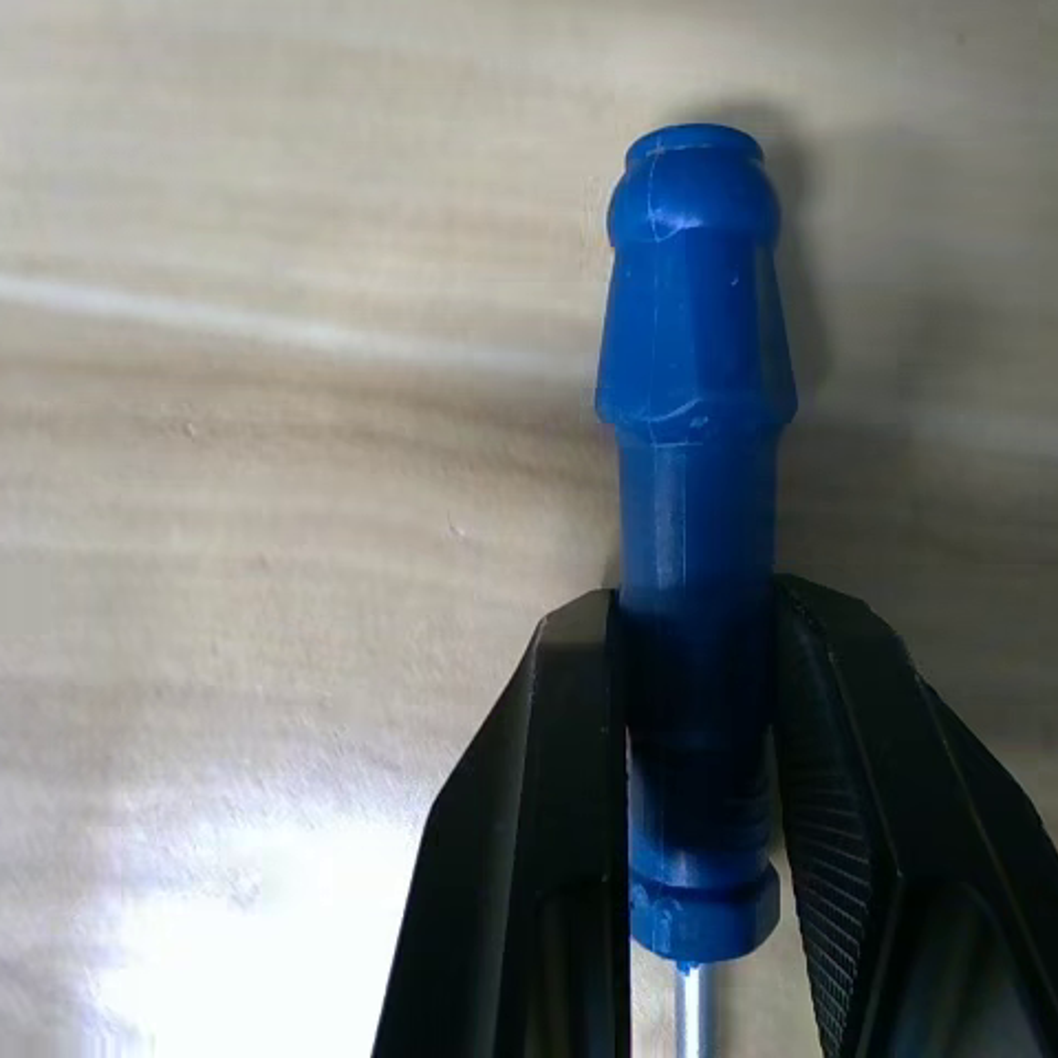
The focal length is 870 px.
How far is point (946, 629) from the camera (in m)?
0.10
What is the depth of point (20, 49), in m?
0.11
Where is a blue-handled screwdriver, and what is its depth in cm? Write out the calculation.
Pixel: (697, 662)
Endpoints: (696, 126), (696, 962)
Apparent size = 962 - 126 = 836 px
Real size ~ 8.8 cm
Depth = focal length * real size / apparent size = 870 * 8.8 / 836 = 9.2 cm
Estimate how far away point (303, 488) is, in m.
0.11
